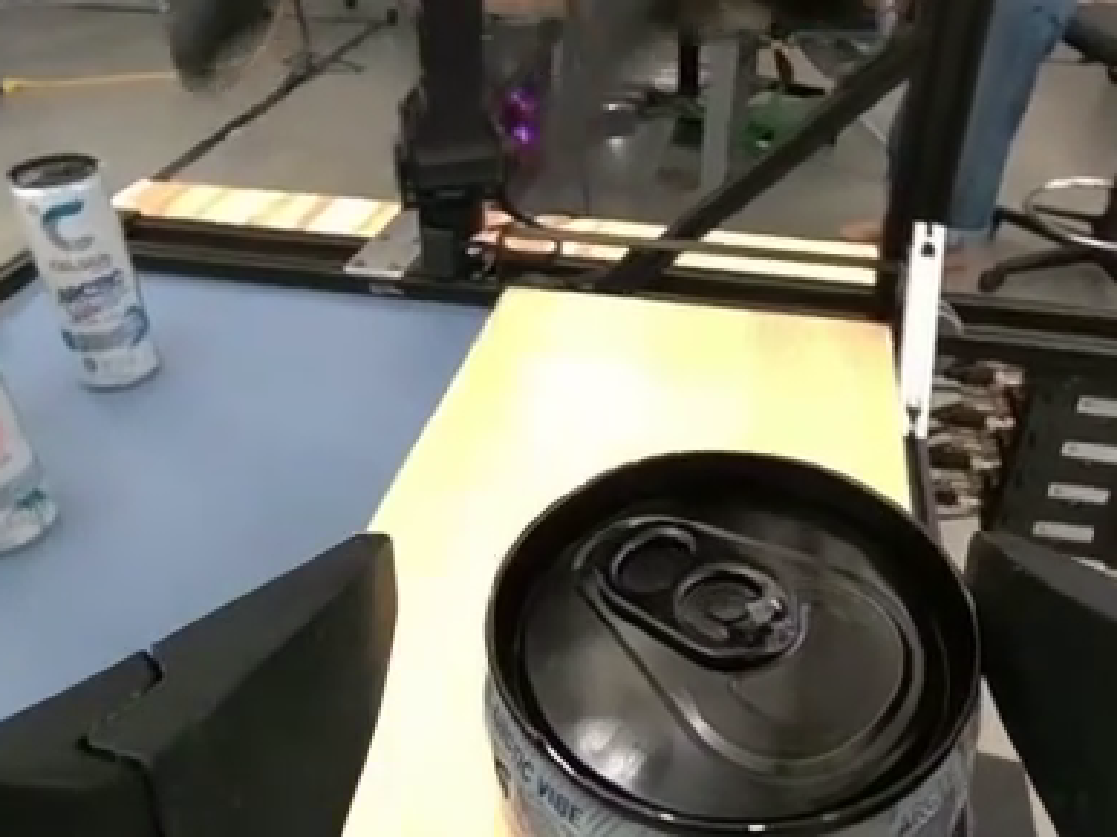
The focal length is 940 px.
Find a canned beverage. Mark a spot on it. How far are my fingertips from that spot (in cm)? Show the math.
Where the fingertips would meet: pixel (682, 578), depth ≈ 11.0 cm
Canned beverage: pixel (76, 232), depth ≈ 60.7 cm
Ahead = object depth − fingertip depth = 60.7 − 11.0 = 49.7 cm
Right of the fingertips ≈ -34.9 cm
Down from the fingertips ≈ -13.8 cm
Straight-line distance = √(ahead² + right² + down²) = √(49.7² + (-34.9)² + (-13.8)²) = 62.3 cm
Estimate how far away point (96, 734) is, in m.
0.061
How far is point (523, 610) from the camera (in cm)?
11.1
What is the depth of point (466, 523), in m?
0.370
